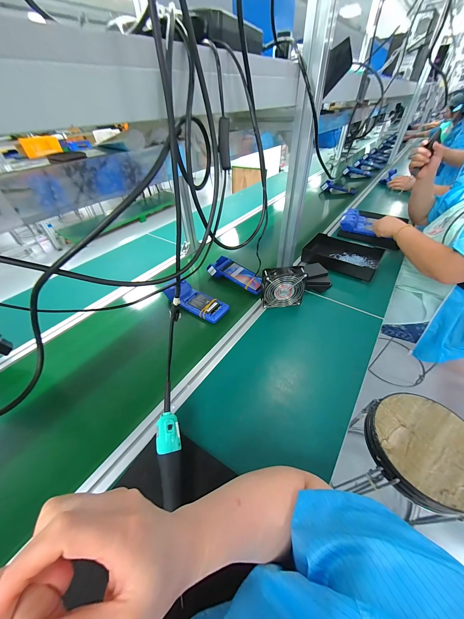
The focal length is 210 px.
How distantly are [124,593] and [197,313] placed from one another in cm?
54.5

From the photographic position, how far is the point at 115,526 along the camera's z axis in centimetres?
13.2

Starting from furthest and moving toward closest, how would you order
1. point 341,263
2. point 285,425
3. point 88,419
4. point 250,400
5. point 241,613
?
point 341,263 > point 88,419 > point 250,400 > point 285,425 > point 241,613

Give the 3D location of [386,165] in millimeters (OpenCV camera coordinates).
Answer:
(1210, -1120, 1677)

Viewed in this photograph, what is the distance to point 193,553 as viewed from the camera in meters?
0.167

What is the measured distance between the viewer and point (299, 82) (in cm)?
41.4

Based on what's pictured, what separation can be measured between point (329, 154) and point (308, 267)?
2.114 metres

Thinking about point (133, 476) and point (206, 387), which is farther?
point (206, 387)

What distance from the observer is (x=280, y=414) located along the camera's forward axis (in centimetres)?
44.5

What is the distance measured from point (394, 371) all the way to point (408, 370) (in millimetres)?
88

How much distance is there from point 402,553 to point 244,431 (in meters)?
0.278

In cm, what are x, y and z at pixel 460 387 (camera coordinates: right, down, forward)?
(121.9, 41.6, 114.4)

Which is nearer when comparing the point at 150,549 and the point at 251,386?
the point at 150,549

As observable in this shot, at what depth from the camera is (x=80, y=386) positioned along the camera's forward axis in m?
0.512

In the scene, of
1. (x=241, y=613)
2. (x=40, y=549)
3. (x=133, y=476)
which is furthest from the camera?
(x=133, y=476)

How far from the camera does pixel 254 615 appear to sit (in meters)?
0.203

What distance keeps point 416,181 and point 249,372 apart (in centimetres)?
99.2

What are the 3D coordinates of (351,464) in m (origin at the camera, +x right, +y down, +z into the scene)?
(0.512, 0.664, 0.920)

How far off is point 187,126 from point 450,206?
111.8 centimetres

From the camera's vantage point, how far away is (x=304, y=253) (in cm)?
82.7

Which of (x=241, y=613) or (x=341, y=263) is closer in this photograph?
(x=241, y=613)

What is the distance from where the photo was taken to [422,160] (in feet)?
2.539

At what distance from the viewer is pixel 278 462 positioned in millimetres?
380
